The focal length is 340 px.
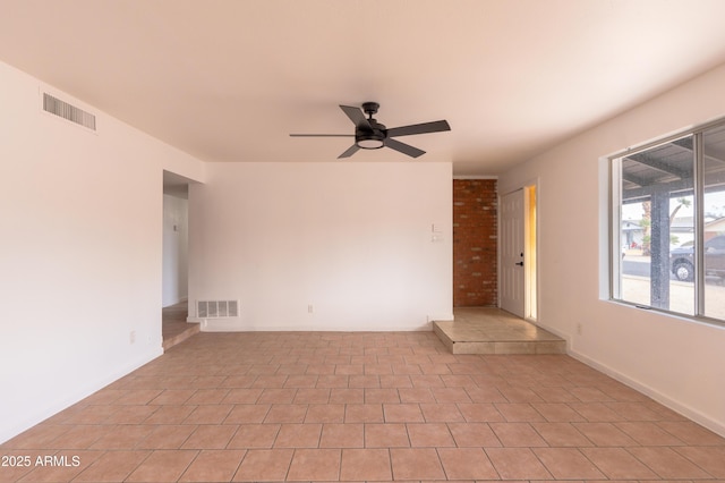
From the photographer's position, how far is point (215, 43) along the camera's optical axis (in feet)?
6.86

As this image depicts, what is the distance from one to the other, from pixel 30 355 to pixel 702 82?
5.28 m

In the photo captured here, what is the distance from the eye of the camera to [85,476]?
6.48 feet

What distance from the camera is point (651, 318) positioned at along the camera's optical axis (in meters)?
2.94

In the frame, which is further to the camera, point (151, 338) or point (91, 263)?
point (151, 338)

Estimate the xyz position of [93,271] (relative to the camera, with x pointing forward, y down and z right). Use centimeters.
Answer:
(310, 27, -244)

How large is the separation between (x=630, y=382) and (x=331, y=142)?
3.89m

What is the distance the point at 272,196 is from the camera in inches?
206

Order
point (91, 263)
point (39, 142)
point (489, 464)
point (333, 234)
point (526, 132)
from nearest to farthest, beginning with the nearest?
1. point (489, 464)
2. point (39, 142)
3. point (91, 263)
4. point (526, 132)
5. point (333, 234)

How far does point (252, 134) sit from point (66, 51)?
1.79m

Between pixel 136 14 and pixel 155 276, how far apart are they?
298 cm

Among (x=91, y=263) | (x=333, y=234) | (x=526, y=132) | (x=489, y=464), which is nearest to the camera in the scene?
(x=489, y=464)

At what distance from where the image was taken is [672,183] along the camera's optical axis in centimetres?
288

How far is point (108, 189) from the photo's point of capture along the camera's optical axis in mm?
3309

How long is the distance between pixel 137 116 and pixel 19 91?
908 millimetres

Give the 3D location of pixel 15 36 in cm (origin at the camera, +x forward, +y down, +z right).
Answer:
(204, -122, -207)

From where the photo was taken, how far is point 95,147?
315cm

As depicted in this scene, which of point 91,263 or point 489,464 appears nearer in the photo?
point 489,464

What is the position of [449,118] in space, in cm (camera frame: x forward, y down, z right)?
(336, -121, 85)

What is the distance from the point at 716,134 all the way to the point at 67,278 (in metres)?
5.16

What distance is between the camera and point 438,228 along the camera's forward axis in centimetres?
526

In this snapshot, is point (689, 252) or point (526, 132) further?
point (526, 132)

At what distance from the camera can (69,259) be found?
2.86 m
